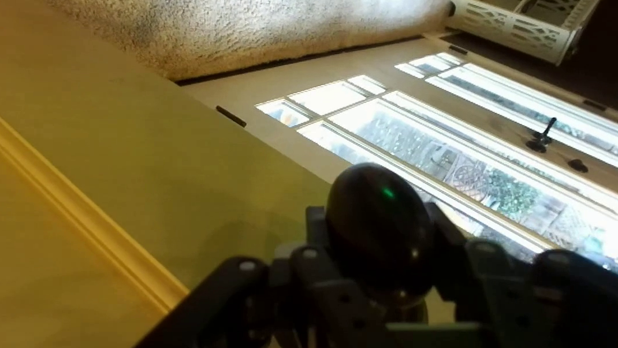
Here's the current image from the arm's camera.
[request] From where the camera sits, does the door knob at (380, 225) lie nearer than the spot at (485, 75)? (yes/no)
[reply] yes
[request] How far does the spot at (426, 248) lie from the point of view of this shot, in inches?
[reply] about 5.5 inches
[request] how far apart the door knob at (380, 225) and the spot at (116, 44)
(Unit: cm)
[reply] about 107.0 centimetres
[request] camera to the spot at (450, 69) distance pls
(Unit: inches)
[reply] about 74.6 inches
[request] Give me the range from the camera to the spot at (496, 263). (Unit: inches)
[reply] about 4.7 inches
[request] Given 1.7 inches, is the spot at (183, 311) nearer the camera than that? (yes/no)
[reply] no
